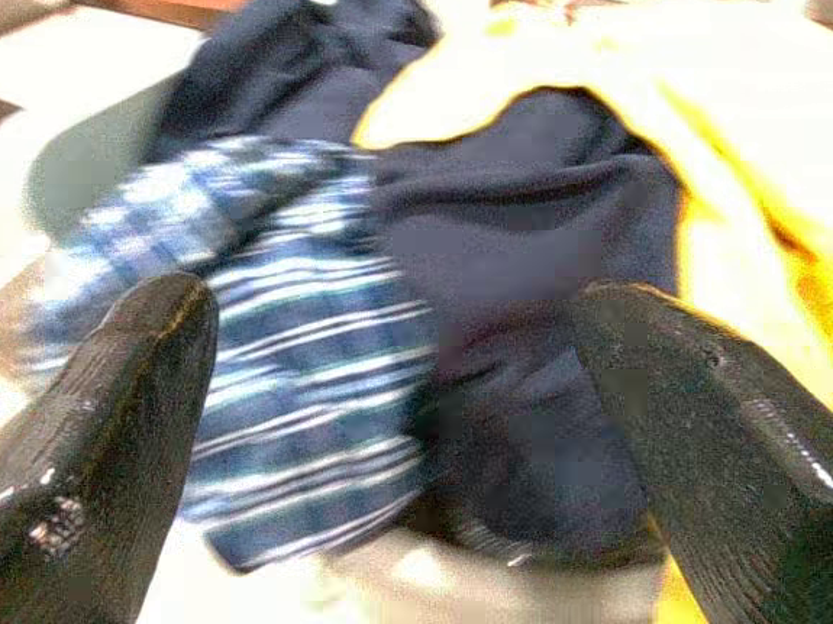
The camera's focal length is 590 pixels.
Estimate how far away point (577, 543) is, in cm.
17.5
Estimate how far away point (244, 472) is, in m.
0.17
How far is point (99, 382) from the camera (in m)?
0.07
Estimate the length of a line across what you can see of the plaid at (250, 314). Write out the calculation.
Actual span: about 13.8 cm
Edges: (118, 190), (424, 478)
Span in pixels = sqrt((424 - 118)^2 + (478 - 190)^2) = 420 px
